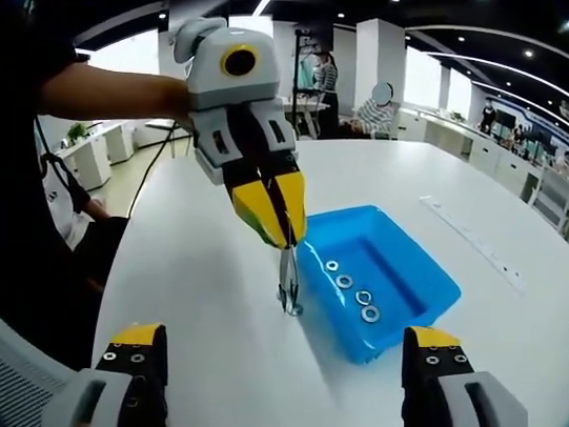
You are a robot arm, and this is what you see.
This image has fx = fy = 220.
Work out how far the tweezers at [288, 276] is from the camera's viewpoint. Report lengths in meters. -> around 0.159 meters
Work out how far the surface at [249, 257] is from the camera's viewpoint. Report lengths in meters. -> around 0.278 meters
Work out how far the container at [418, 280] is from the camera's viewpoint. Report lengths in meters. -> around 0.208 meters
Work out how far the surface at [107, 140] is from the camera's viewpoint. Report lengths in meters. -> around 2.787 meters
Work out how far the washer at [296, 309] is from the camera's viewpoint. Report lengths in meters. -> around 0.211 meters
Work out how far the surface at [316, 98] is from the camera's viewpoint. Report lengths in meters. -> around 1.979 meters
